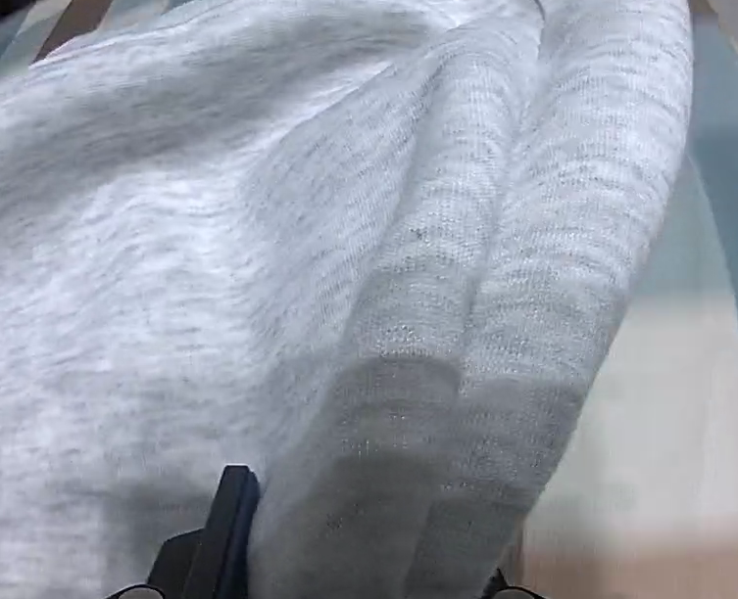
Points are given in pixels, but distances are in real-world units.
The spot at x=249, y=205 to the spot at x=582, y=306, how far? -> 99 mm.
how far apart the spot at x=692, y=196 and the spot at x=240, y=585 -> 156 mm.
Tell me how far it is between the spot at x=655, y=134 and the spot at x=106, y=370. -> 150 mm.
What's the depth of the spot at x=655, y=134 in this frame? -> 116 mm.
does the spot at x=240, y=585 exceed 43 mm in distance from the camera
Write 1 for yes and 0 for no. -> 1
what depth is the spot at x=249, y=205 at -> 168 mm.
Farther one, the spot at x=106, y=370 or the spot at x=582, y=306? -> The spot at x=106, y=370.
